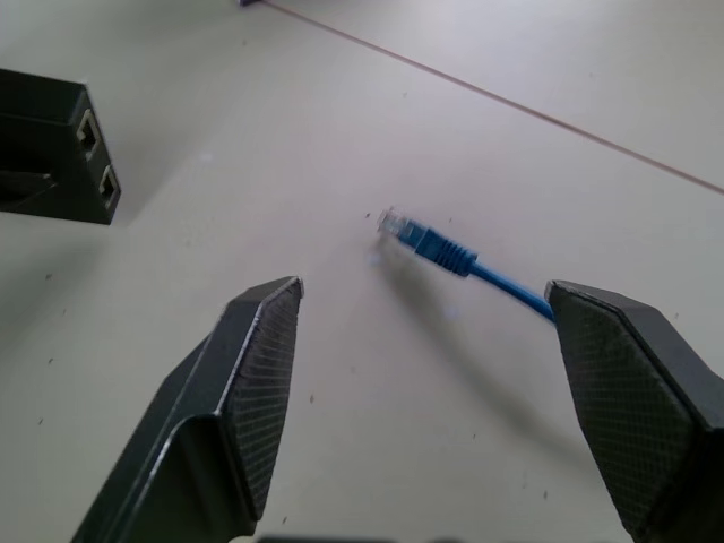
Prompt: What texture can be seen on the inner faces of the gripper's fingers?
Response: Fine ridges

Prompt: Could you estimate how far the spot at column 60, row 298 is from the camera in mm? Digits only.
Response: 176

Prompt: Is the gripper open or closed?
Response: Open

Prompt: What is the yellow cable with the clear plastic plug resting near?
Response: The cable with the clear plastic plug is blue, not yellow, and it is near the gripper's right finger.

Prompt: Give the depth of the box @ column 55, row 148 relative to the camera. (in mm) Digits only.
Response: 154

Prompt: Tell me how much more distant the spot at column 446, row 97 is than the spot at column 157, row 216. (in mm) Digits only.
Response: 32

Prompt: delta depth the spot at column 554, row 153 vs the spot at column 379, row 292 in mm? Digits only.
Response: 32

